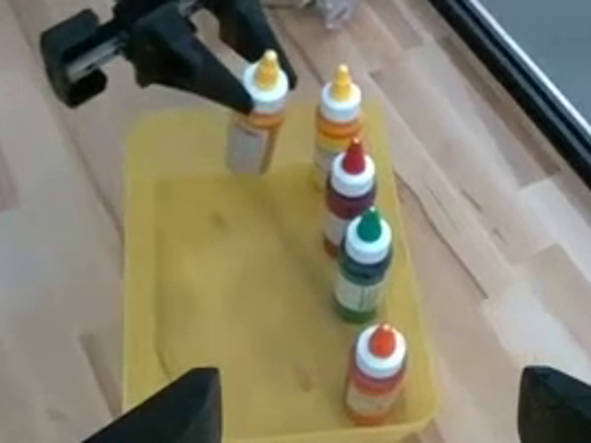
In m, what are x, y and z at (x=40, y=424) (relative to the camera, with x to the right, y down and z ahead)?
(-0.170, 0.135, 0.474)

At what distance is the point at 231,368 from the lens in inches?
19.43

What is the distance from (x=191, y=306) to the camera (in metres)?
0.521

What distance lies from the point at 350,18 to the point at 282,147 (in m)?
0.175

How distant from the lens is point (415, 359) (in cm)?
46.0

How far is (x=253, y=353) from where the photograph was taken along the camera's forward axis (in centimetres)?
50.0

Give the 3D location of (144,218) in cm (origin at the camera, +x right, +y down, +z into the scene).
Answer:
(-11.3, -0.2, 54.9)

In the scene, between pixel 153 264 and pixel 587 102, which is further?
pixel 587 102

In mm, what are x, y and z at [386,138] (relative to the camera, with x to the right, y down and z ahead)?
(75, -68, 599)

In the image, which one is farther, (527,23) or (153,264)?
(527,23)

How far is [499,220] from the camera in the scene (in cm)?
55.7

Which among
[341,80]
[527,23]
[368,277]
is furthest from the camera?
[527,23]

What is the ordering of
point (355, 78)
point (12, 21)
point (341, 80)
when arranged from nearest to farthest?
1. point (341, 80)
2. point (355, 78)
3. point (12, 21)

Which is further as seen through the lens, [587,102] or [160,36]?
[587,102]

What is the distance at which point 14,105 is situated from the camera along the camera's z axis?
62.6cm

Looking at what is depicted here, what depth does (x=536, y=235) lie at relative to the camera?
54.9 cm

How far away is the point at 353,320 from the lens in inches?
20.05

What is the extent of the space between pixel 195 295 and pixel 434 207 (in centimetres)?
19.8

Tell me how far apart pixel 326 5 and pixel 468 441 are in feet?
1.293

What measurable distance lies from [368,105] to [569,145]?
16.8cm

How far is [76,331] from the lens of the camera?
0.510 metres

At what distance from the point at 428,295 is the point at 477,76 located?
224mm

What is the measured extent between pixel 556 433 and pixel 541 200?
0.501 meters
